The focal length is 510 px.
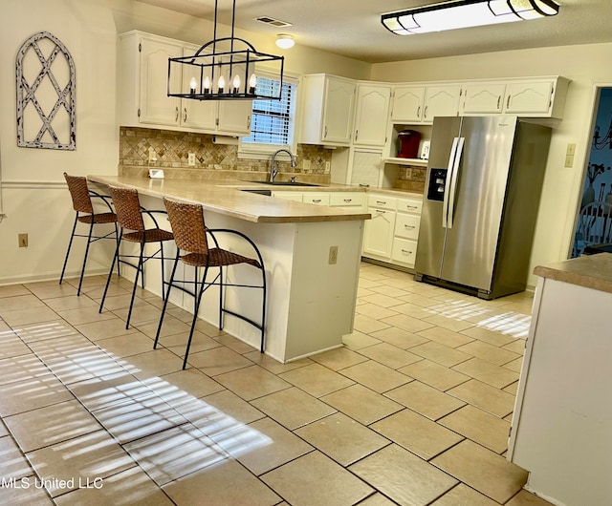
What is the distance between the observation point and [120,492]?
70.6 inches

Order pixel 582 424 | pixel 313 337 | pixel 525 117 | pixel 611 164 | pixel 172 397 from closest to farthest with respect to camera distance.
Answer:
pixel 582 424, pixel 172 397, pixel 313 337, pixel 525 117, pixel 611 164

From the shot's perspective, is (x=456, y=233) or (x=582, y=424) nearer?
(x=582, y=424)

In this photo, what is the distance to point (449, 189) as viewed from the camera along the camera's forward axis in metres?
4.81

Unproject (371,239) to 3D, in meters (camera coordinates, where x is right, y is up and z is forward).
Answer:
(0.76, 0.16, 5.88)

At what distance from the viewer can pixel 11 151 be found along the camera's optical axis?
3.98 metres

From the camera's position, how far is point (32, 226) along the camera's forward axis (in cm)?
418

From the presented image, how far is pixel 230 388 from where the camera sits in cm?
262

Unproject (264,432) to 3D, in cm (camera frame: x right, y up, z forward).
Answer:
(-18, -79, 223)

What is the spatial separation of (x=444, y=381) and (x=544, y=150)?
2.99 metres

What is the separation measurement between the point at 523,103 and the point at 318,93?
2.14 metres

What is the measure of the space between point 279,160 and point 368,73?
1807mm

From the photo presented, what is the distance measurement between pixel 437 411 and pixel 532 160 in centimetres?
310

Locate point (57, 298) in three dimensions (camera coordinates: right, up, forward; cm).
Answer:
(-188, -34, 385)

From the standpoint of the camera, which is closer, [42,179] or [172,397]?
[172,397]

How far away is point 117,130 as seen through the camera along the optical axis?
4.49 m

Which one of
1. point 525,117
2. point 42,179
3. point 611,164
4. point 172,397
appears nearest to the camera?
point 172,397

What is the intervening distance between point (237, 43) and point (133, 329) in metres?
3.10

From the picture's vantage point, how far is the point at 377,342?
11.4 ft

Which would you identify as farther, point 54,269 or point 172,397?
point 54,269

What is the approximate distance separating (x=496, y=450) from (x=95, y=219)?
10.6 ft

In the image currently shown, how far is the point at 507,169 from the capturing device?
4.51m

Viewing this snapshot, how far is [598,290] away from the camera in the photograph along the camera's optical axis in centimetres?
176
